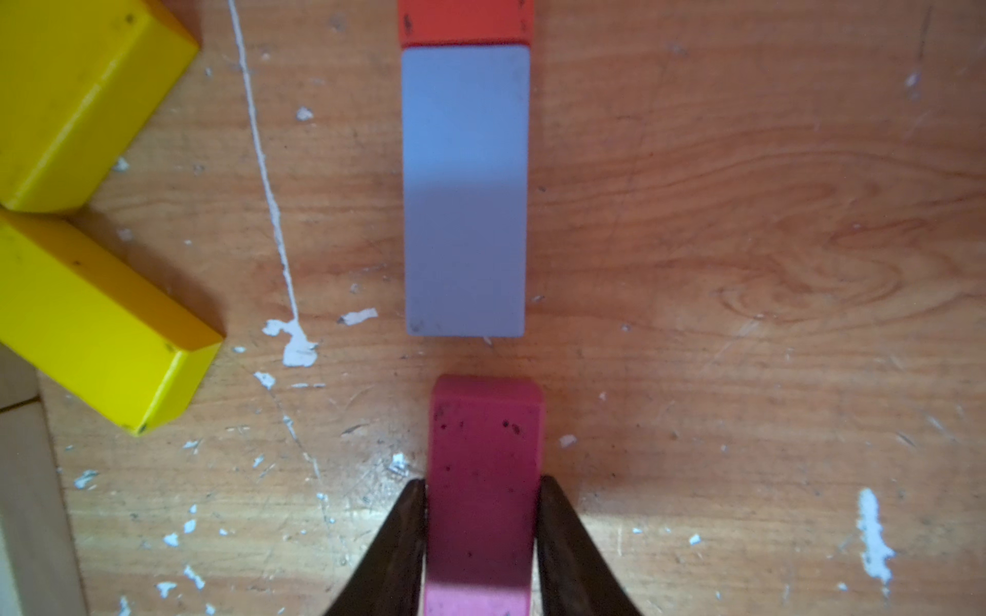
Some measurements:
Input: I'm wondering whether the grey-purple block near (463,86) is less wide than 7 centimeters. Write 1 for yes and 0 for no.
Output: 1
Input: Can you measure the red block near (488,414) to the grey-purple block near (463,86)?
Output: approximately 7.2 centimeters
